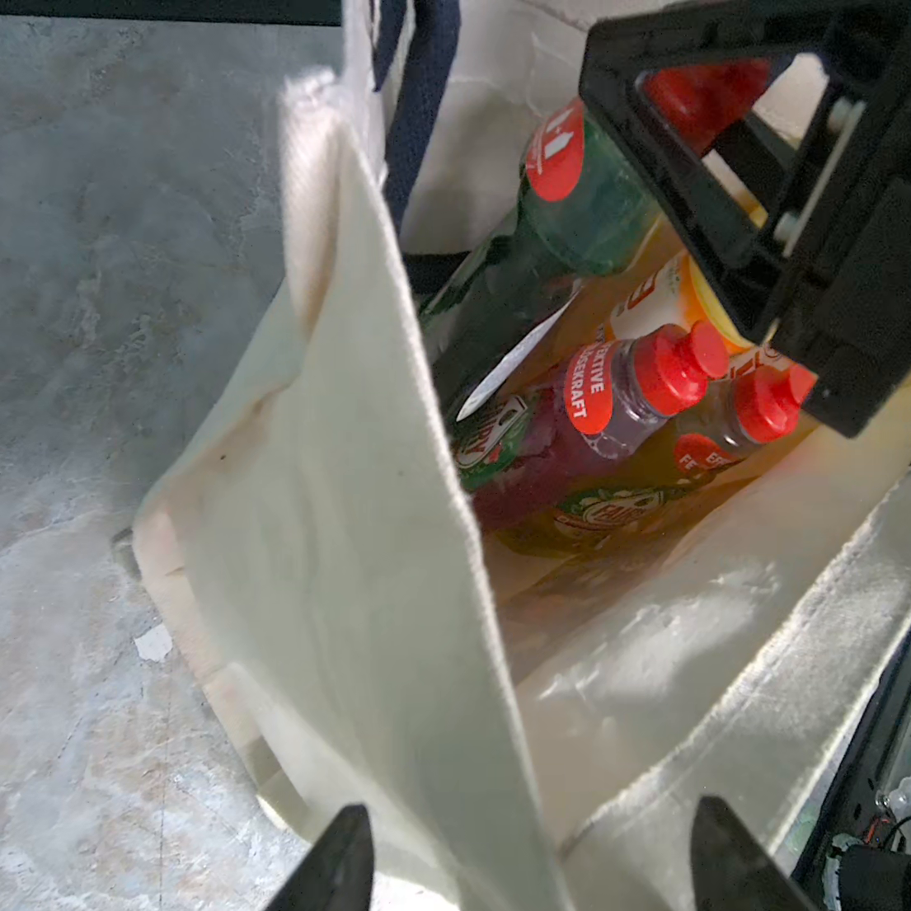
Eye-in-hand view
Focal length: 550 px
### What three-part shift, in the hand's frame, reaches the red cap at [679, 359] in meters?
right by 0.058 m / up by 0.039 m / forward by 0.151 m

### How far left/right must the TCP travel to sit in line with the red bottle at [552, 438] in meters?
right by 0.011 m

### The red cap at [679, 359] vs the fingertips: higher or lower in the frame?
higher

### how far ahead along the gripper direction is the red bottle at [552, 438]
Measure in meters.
0.180 m

